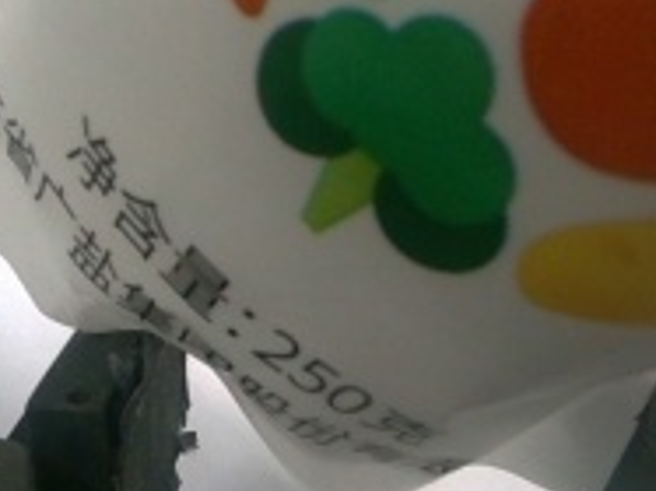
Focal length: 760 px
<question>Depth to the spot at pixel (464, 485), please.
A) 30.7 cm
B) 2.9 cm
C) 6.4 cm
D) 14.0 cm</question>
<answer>D) 14.0 cm</answer>
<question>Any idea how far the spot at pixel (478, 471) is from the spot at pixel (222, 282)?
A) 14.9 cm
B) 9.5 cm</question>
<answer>B) 9.5 cm</answer>
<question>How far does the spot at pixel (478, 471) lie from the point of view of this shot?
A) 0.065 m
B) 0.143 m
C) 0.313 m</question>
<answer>B) 0.143 m</answer>
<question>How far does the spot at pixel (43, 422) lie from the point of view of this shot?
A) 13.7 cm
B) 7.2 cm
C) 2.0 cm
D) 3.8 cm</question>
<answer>B) 7.2 cm</answer>
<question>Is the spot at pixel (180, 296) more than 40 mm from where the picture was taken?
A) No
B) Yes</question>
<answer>B) Yes</answer>
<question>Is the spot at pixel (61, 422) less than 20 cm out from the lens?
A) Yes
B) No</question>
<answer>A) Yes</answer>
